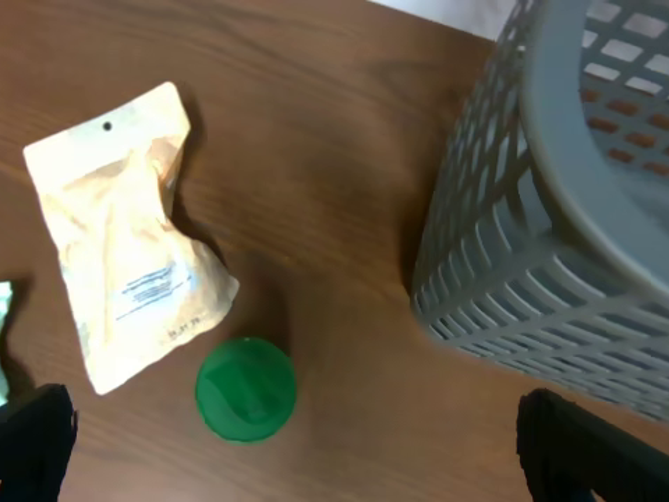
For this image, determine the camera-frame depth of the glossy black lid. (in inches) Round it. No glossy black lid in view, so I can't say.
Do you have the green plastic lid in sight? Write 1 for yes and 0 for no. 1
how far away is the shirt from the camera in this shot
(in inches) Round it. I can't spot any shirt.
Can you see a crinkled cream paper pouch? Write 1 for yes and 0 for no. 1
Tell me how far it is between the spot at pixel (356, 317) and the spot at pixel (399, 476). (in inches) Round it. roughly 5 inches
